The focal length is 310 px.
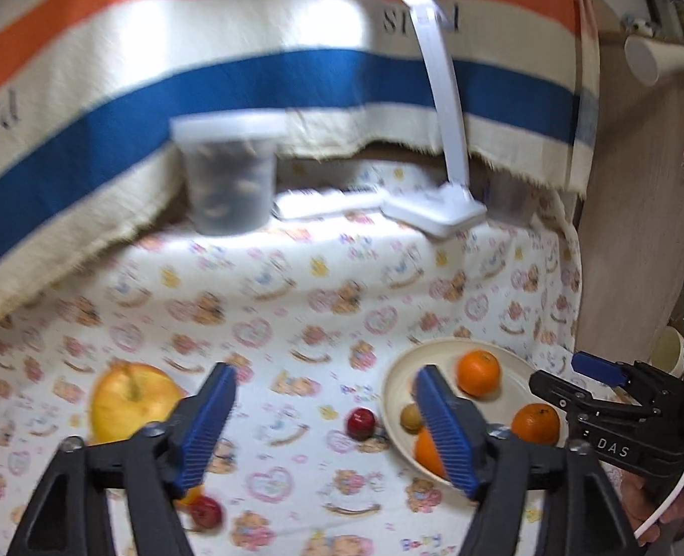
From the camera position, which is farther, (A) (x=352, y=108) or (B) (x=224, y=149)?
(A) (x=352, y=108)

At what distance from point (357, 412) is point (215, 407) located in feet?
0.61

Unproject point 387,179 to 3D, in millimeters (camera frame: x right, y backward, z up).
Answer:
(59, -384, 128)

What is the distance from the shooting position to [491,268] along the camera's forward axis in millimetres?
347

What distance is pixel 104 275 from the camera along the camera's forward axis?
0.703 feet

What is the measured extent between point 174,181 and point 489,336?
399 millimetres

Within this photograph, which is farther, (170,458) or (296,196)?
(296,196)

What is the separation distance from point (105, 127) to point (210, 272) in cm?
15.1

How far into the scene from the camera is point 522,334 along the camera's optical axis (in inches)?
14.11

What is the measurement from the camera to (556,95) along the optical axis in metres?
0.22

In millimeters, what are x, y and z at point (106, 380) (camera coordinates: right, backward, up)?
(-177, -173, -77)

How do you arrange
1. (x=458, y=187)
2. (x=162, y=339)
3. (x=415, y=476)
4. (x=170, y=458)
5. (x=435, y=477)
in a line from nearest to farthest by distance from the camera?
(x=170, y=458) → (x=435, y=477) → (x=415, y=476) → (x=162, y=339) → (x=458, y=187)

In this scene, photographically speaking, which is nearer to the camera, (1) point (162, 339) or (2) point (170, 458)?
(2) point (170, 458)

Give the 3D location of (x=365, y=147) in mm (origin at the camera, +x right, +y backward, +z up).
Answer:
(32, -373, 168)

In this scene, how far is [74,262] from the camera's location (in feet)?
0.59

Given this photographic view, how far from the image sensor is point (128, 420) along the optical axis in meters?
0.15

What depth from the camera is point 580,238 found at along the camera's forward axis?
0.36 metres

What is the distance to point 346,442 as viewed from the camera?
0.786 feet

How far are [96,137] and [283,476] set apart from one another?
0.971 ft

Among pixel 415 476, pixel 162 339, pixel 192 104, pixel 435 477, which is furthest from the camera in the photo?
pixel 162 339

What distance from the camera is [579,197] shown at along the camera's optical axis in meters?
0.36

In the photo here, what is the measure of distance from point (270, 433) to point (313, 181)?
0.28 metres

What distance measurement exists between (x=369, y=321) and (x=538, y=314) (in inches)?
10.00
